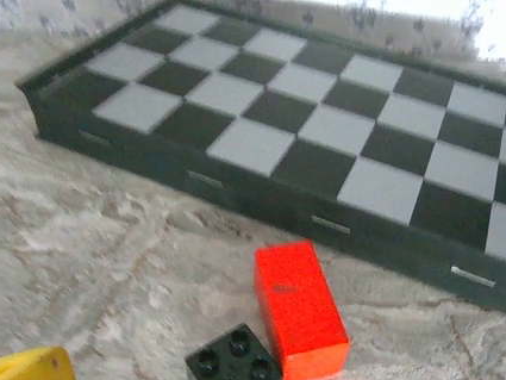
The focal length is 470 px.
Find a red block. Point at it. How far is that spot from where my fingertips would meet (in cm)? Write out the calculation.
Where the fingertips would meet: pixel (304, 367), depth ~ 9.3 cm
Red block: pixel (310, 340), depth ~ 20.0 cm
Forward = object depth - fingertip depth = 20.0 - 9.3 = 10.7 cm
Right of the fingertips ~ 0.4 cm
Down from the fingertips ~ 2.9 cm
Total distance = sqrt(forward**2 + right**2 + down**2) = sqrt(10.7**2 + 0.4**2 + 2.9**2) = 11.1 cm
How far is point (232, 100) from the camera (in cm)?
30.5
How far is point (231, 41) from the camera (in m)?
0.36
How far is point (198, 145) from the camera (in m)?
0.27
